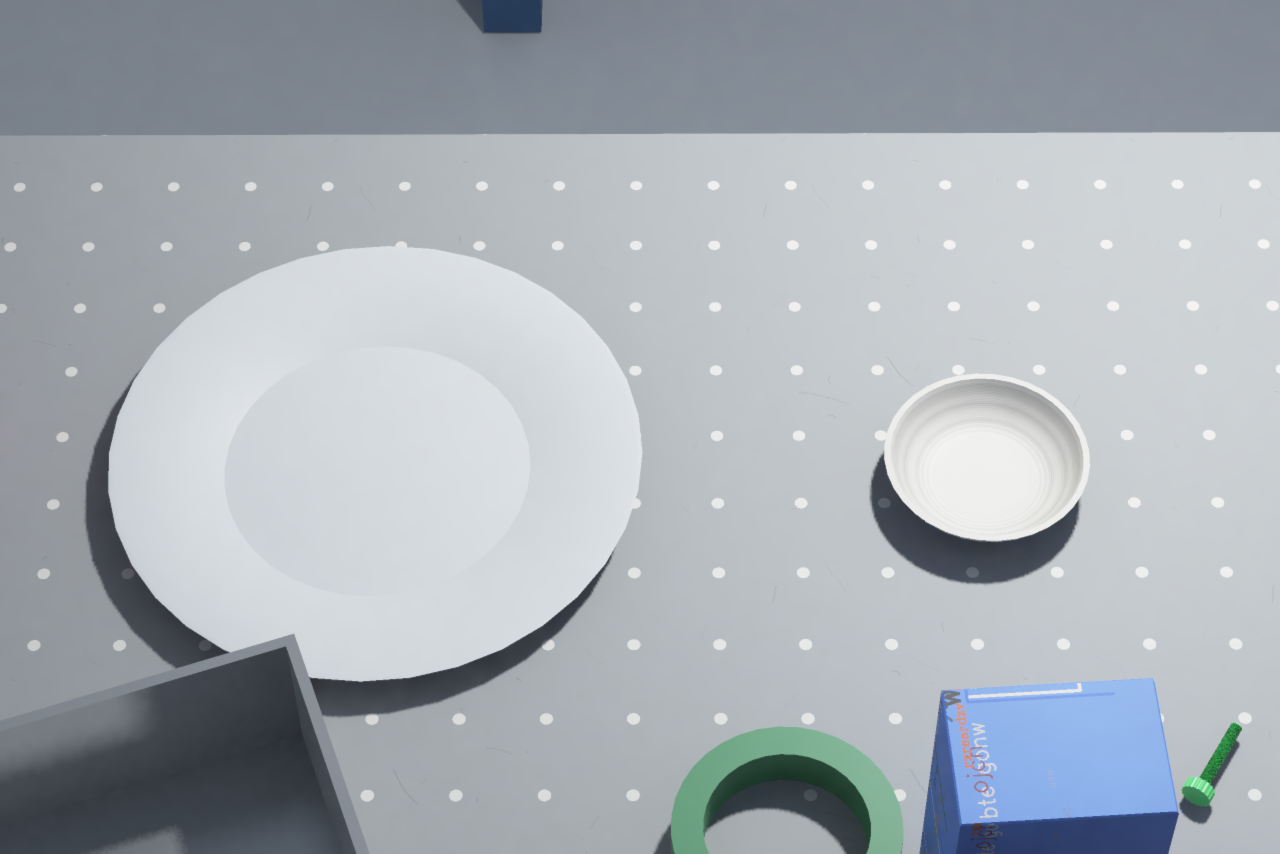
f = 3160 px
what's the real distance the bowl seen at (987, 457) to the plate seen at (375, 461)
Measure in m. 0.30 metres
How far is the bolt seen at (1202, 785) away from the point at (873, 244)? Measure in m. 0.36 metres
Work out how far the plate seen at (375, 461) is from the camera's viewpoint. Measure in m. 1.57 metres
